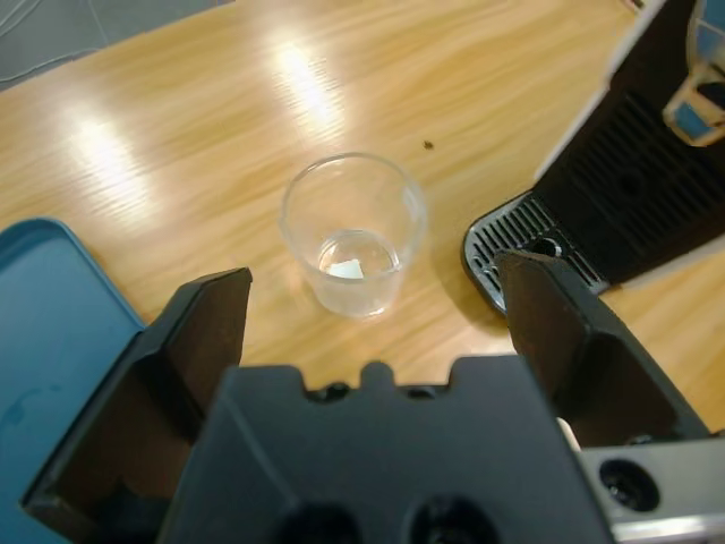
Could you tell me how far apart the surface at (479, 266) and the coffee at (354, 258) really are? 8.7cm
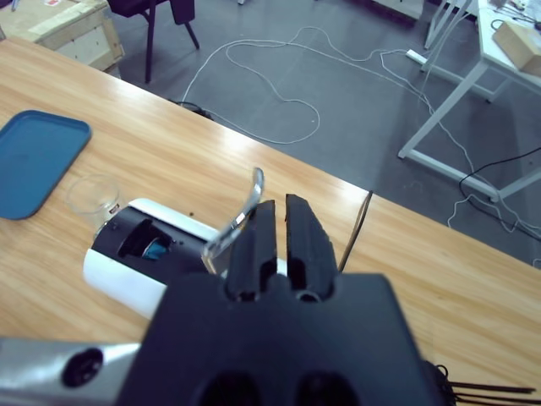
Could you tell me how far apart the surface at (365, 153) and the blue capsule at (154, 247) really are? 174.6cm
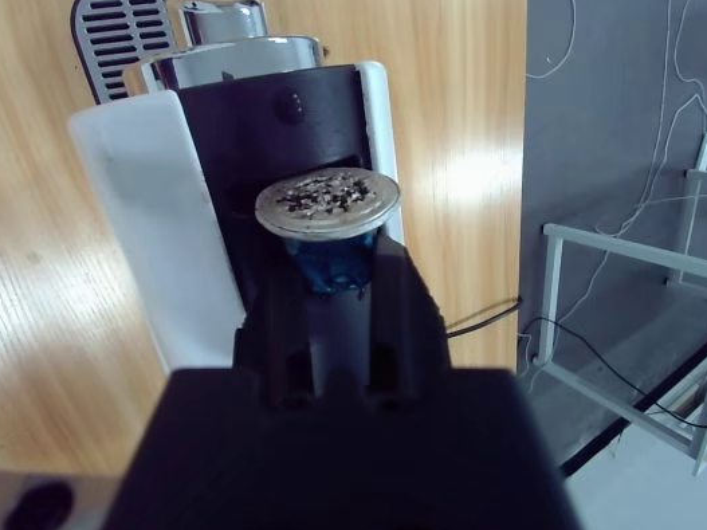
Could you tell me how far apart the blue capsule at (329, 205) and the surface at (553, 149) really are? 187.4cm
